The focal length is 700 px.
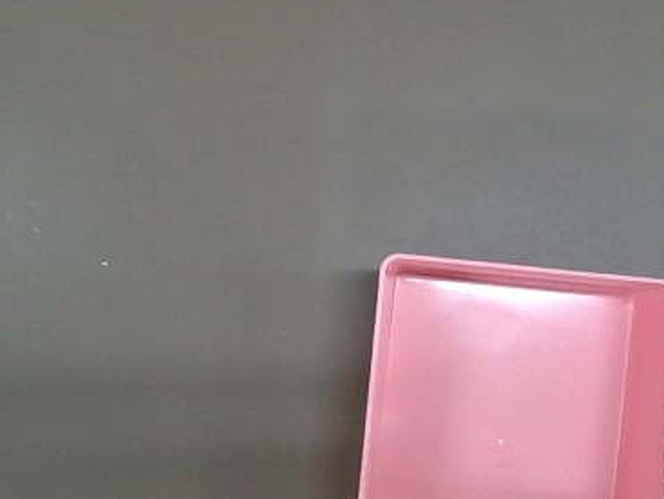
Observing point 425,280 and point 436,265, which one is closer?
point 436,265

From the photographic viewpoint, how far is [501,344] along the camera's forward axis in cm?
61.9

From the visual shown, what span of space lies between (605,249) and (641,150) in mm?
96

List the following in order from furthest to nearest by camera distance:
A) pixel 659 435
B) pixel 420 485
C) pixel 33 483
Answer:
pixel 33 483
pixel 420 485
pixel 659 435

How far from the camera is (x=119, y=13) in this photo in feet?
2.21

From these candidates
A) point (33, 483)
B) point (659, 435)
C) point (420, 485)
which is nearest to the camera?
point (659, 435)

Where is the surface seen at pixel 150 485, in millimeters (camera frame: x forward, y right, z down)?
(647, -167, 218)

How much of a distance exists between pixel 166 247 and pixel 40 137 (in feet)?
0.51

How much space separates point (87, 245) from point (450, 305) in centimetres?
33.8

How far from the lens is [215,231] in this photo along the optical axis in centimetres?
65.4

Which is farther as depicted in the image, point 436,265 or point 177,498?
point 177,498

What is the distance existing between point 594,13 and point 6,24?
1.770ft

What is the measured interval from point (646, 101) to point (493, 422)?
32.4 centimetres

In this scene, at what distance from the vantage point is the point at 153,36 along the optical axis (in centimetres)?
67.0

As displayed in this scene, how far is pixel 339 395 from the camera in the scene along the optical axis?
2.075ft

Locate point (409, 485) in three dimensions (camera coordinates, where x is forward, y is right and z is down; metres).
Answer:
(0.620, 0.071, 0.216)

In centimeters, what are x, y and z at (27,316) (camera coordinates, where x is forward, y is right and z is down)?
(66.8, -27.8, 6.3)

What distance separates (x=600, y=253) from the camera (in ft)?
2.01

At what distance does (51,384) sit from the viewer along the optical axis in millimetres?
662

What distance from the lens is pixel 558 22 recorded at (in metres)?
0.63

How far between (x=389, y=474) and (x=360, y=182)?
0.27 metres

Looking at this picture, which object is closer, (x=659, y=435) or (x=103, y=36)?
(x=659, y=435)

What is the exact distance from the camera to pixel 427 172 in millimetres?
635
